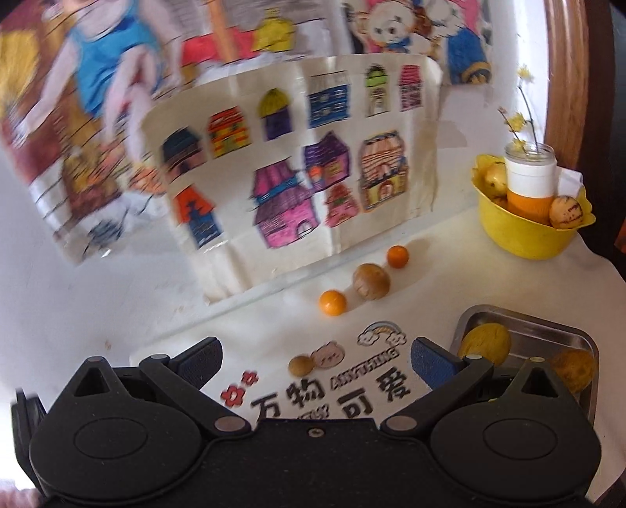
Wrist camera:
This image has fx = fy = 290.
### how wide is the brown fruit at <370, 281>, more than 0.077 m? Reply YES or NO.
NO

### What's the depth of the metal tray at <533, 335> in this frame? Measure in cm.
28.8 cm

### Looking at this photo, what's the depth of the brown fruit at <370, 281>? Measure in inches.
14.4 in

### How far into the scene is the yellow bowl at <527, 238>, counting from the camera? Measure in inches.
13.0 in

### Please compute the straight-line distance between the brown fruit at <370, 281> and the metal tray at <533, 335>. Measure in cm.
23.0 cm

